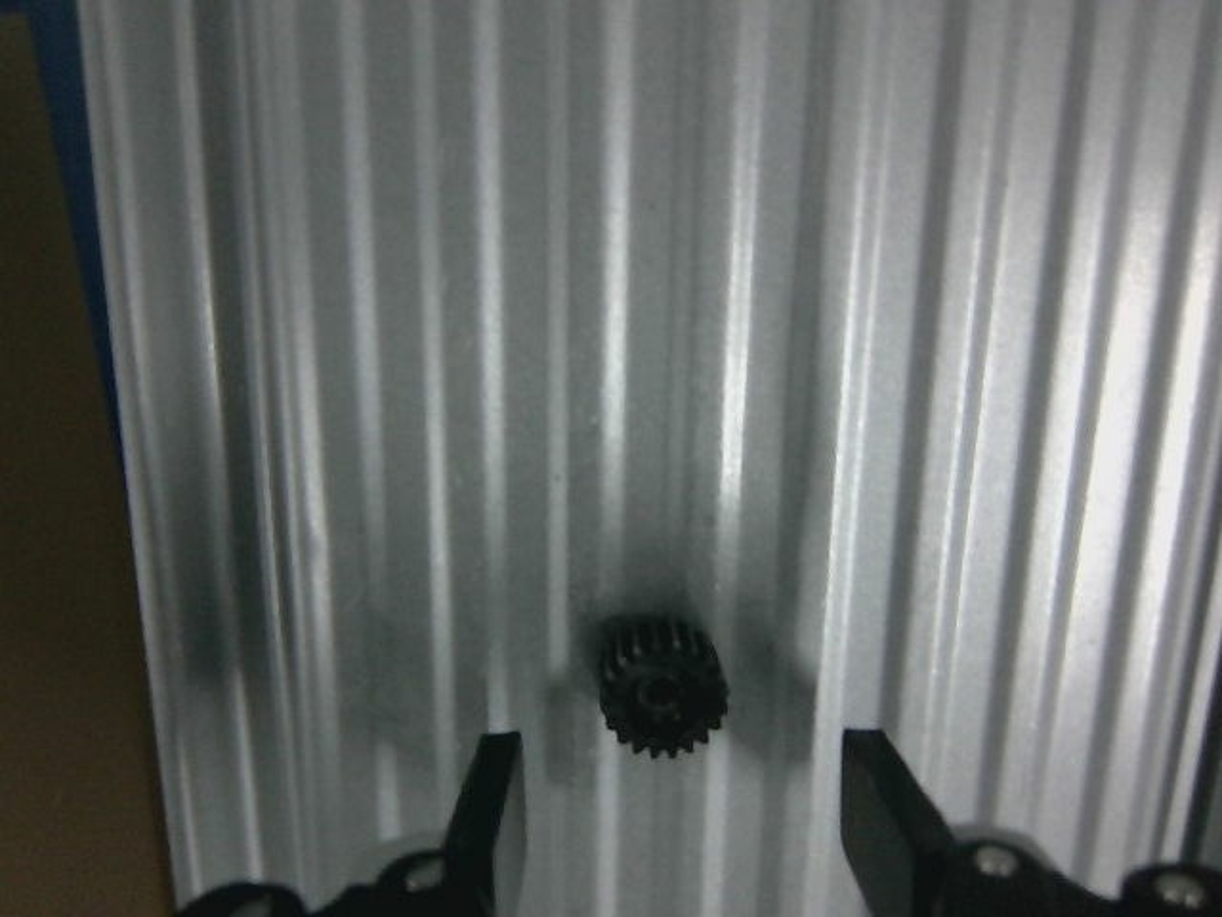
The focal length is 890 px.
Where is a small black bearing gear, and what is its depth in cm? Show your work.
Location: (663, 692)
Edges: (664, 618), (664, 751)
Span in the image = 751 - 618 = 133 px
Real span ≈ 2.2 cm
Distance from the camera = focal length · real span / span in the image = 890 · 2.2 / 133 = 14.7 cm
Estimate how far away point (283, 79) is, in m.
0.134
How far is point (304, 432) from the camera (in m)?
0.145
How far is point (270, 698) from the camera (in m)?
0.155
